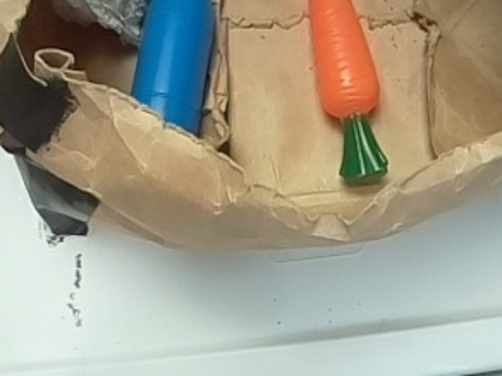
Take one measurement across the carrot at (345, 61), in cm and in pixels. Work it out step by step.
True span ≈ 2.9 cm
Edge pixels: (315, 69), (372, 55)
Apparent span = √((372 − 315)² + (69 − 55)²) = 59 px
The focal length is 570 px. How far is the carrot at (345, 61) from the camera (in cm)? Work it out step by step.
Depth = focal length × true span ÷ apparent span = 570 × 2.9 ÷ 59 = 28.0 cm
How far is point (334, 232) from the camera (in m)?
0.156
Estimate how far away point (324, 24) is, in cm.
28.3
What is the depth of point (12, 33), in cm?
16.5
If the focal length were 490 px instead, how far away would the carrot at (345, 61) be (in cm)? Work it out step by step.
Depth = focal length × true span ÷ apparent span = 490 × 2.9 ÷ 59 = 24.1 cm
